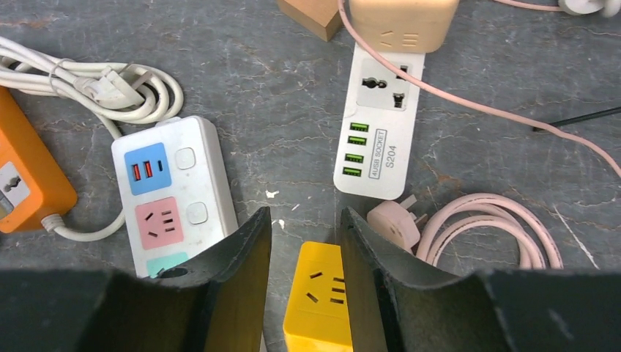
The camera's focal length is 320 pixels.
Next: the surface at (404, 26) or the surface at (478, 96), which is closer to the camera? -> the surface at (404, 26)
Does the surface at (354, 103) sit beyond the 13 inches mark from the camera? -> no
Would the surface at (328, 191) be more than 7 inches from the camera in this shot? -> yes
how far away is the surface at (558, 20) from the camera in this shot
No need to be exact. -> 9 inches
Please tell me the depth of the surface at (608, 231) as seen from the camera. No need to be exact. -> 9 inches
From this vantage point, how far off is the surface at (346, 63)? No need to be exact. -> 10 inches
